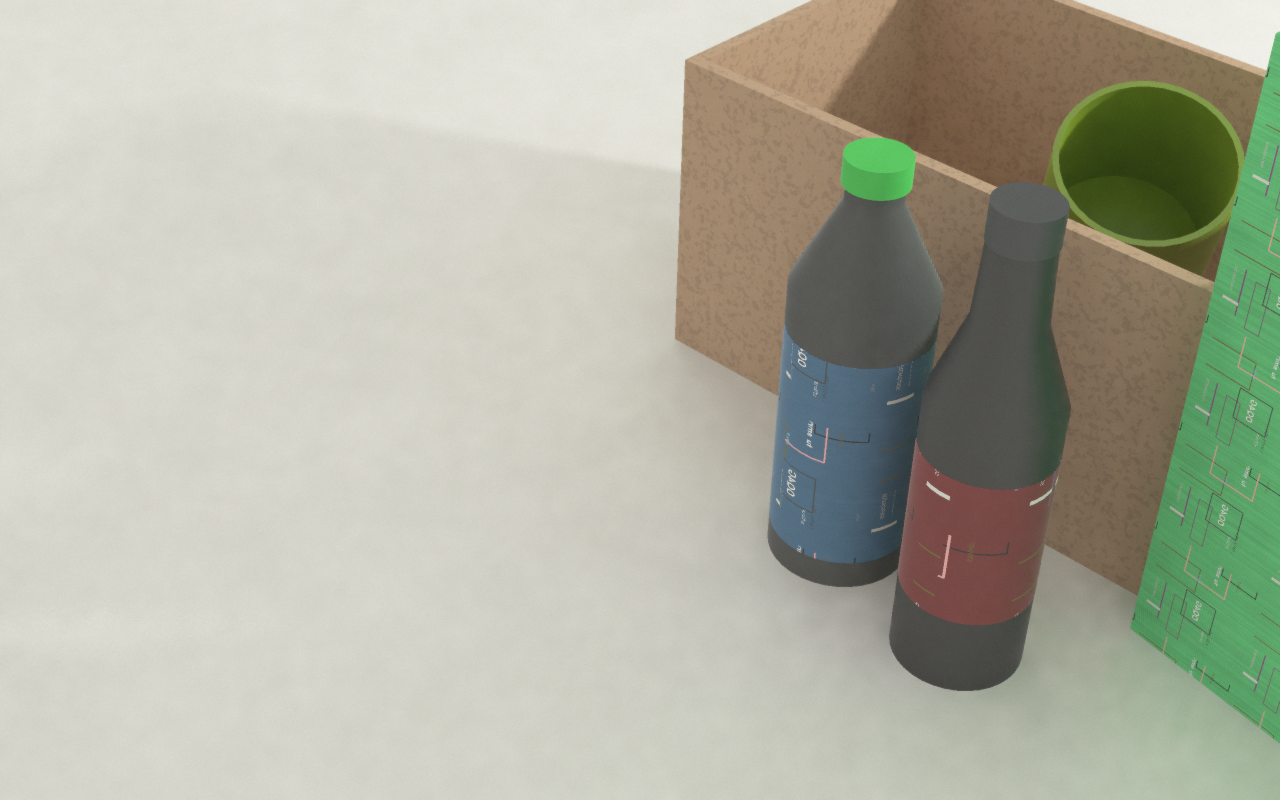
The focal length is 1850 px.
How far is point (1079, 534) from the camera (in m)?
0.874
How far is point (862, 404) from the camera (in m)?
0.801
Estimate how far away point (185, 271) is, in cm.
107.0
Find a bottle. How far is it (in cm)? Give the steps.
Location: (986, 459)
Endpoints: (918, 424), (1063, 448)
Apparent span = √((1063 - 918)² + (448 - 424)²) = 147 px
True span ≈ 5.8 cm
Depth = focal length × true span / apparent span = 1850 × 5.8 / 147 = 73.0 cm
